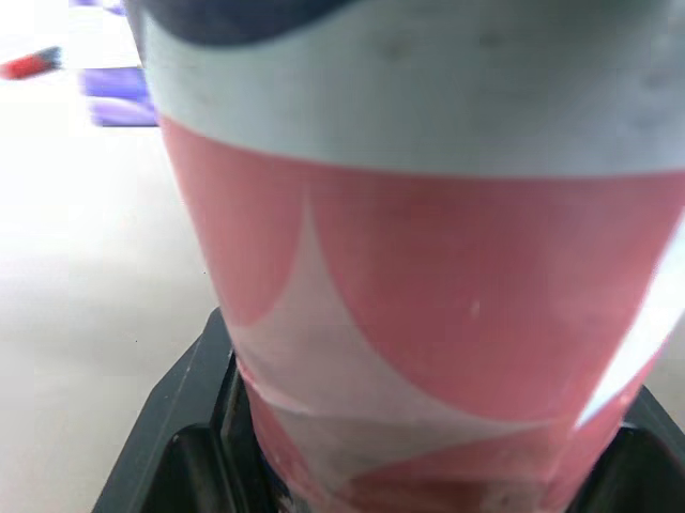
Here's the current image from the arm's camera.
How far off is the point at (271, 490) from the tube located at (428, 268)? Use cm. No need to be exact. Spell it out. Four centimetres.
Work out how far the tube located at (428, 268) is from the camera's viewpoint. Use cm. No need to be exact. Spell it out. Five centimetres.
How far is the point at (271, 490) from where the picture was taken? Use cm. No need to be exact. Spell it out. Seven centimetres.
